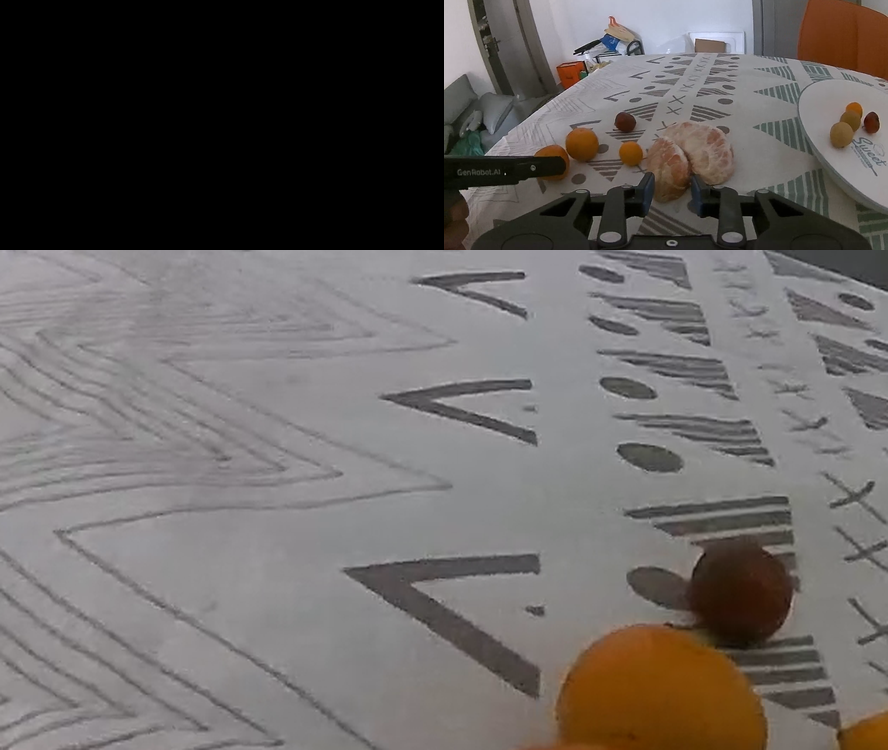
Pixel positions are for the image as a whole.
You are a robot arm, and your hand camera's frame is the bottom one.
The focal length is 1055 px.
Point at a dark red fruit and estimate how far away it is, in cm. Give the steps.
Location: (740, 587)
Edges: (694, 568), (785, 619)
Span in the image = sqrt((785 - 694)^2 + (619 - 568)^2) = 104 px
Real span ≈ 2.5 cm
Distance = focal length * real span / span in the image = 1055 * 2.5 / 104 = 25.4 cm
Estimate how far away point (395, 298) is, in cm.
33.7
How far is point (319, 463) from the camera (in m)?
0.254
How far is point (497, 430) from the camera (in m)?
0.284
